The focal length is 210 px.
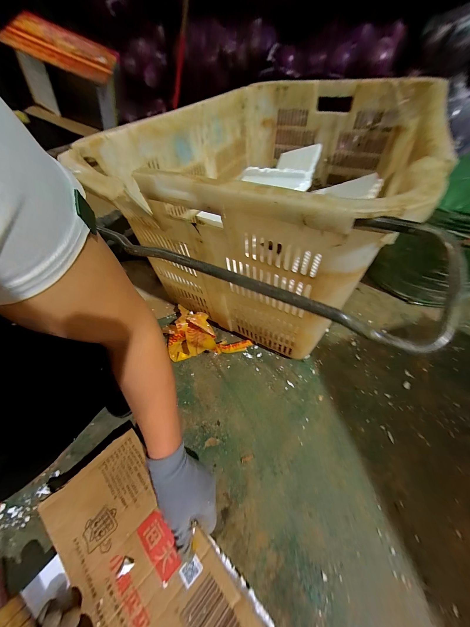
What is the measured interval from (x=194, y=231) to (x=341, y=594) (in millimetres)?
515

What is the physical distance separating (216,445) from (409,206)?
1.396ft

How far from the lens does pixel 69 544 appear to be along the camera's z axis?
297 millimetres

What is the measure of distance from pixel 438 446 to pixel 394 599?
222 mm

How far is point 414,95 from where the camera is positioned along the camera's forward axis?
473 millimetres

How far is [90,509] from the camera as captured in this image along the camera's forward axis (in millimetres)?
318

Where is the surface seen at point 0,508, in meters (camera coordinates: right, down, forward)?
(-0.381, 0.317, 0.348)

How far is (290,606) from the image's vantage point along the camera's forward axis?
0.274m

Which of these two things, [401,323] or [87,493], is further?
[401,323]

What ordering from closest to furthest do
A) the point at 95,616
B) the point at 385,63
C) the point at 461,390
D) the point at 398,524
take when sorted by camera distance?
the point at 95,616, the point at 398,524, the point at 461,390, the point at 385,63

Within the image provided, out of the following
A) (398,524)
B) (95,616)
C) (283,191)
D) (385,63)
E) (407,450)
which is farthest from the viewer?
(385,63)

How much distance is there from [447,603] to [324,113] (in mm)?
1001

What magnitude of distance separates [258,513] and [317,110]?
0.963 metres

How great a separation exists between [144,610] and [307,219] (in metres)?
0.477

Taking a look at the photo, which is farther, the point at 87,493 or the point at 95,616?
the point at 87,493

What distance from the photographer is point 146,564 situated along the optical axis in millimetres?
281

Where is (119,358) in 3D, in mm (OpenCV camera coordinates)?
(-137, 53, 254)

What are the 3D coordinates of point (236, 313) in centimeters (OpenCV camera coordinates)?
(0.4, 0.0, 42.7)

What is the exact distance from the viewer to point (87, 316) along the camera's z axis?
17.5 centimetres

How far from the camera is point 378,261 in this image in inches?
22.65

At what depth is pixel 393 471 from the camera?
0.354 metres

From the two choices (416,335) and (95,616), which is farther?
(416,335)

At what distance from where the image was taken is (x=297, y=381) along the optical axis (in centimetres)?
45.1
